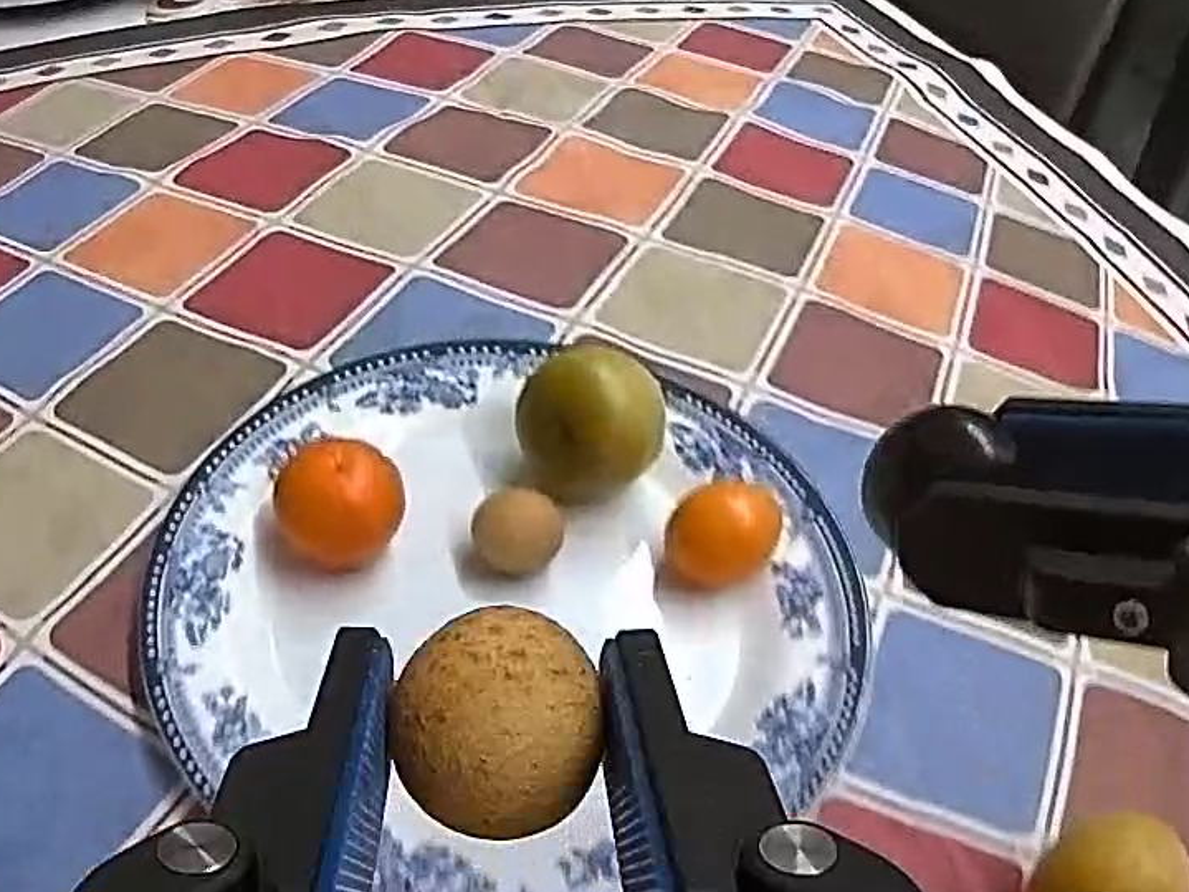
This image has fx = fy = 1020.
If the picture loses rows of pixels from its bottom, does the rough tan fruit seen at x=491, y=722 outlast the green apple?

no

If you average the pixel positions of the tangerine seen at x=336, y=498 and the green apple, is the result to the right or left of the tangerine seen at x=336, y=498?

right

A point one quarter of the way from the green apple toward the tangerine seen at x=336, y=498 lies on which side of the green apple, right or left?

left

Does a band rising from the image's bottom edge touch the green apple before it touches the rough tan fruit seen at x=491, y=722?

no

